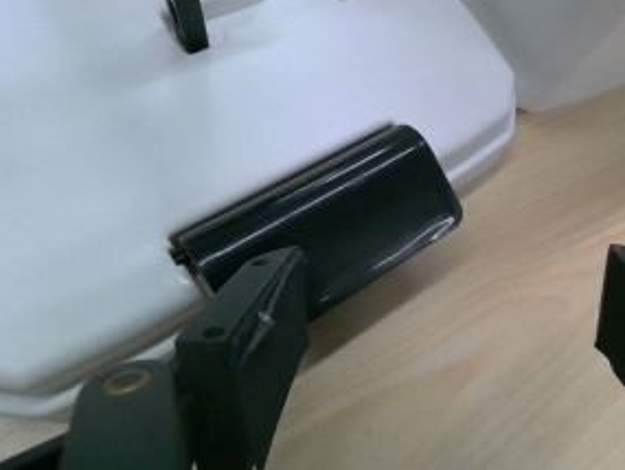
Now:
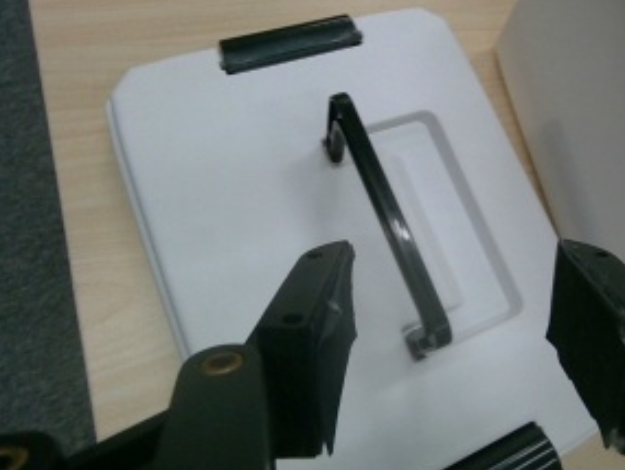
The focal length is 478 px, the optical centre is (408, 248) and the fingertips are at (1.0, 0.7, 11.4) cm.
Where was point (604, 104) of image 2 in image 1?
out of view
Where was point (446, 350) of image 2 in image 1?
[241, 31]
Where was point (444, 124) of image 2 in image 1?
out of view
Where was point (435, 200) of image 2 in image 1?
out of view
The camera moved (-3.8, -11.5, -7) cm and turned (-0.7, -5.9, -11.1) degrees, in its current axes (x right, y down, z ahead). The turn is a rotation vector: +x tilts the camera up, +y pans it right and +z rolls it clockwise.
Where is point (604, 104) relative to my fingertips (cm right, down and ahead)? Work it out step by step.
Match in image 1: out of view, so can't triangulate
Depth ≈ 20.6 cm
Right of the camera = (x − centre x) × depth / focal length = (604 − 408) × 20.6 / 478 = 8.4 cm
Down from the camera = (y − centre y) × depth / focal length = (104 − 248) × 20.6 / 478 = -6.2 cm
From the fingertips = (right, down, depth) − fingertips = (8.4, -6.2, 20.6) − (1.0, 0.7, 11.4) = (7.4, -6.9, 9.2) cm
Would the fingertips close on that exact spot? no
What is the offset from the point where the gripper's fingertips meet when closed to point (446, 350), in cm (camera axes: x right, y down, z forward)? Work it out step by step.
Match in image 1: (241, 31)
Lens distortion: small
Corrected for the turn = (241, 31) rotated by (0.7, 5.9, 11.1) degrees = (337, 7)
Shift in y = 7 − 350 = -343 px
Pixels from centre = 7 − 248 = -241 px
Depth = (focal length × move down − pixels from centre × move ahead) / shift = (478 × (-11.5) − (-241) × (-7)) / (-343) = (-5497 − 1687) / (-343) = -7184 / (-343) = 20.9 cm
Right of the camera = (x − centre x) × depth / focal length = (446 − 408) × 20.9 / 478 = 1.7 cm
Down from the camera = (y − centre y) × depth / focal length = (350 − 248) × 20.9 / 478 = 4.5 cm
From the fingertips = (right, down, depth) − fingertips = (1.7, 4.5, 20.9) − (1.0, 0.7, 11.4) = (0.7, 3.8, 9.5) cm
Would the fingertips close on that exact spot? no
